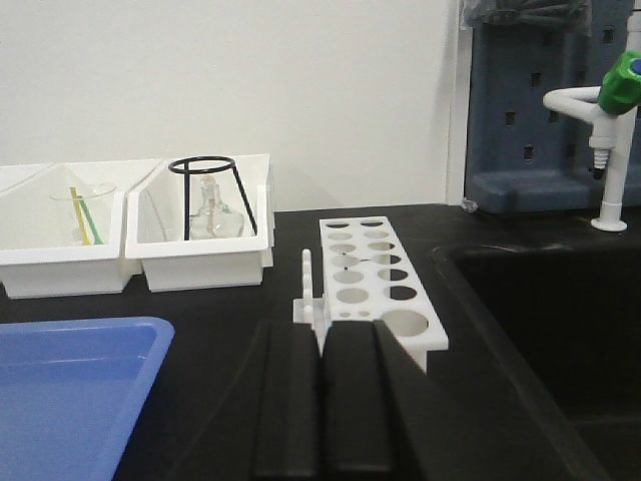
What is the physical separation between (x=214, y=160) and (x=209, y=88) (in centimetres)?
16.7

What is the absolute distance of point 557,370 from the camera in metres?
0.719

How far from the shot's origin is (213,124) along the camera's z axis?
31.27 inches

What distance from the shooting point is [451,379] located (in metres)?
0.418

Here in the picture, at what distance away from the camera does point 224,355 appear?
0.460m

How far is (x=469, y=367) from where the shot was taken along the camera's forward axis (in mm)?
431

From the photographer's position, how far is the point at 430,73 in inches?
31.02

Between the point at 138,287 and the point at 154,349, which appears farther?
the point at 138,287

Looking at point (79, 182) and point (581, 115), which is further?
point (79, 182)

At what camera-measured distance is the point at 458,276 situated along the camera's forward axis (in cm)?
59.5

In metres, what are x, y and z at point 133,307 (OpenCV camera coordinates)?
(-0.214, 0.086, 0.554)

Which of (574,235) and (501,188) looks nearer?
(574,235)

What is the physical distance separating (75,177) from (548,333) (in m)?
0.716

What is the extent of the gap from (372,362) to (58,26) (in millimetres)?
821

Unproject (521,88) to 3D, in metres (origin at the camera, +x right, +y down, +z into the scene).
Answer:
(0.300, -0.218, 0.773)

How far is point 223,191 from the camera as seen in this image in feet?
2.152

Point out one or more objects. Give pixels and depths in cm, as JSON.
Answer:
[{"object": "sink", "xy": [561, 331], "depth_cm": 70.0}, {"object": "tap", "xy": [609, 120], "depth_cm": 50.4}, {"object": "white rack", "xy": [373, 276], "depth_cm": 38.7}]

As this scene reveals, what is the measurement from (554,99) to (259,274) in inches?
16.24
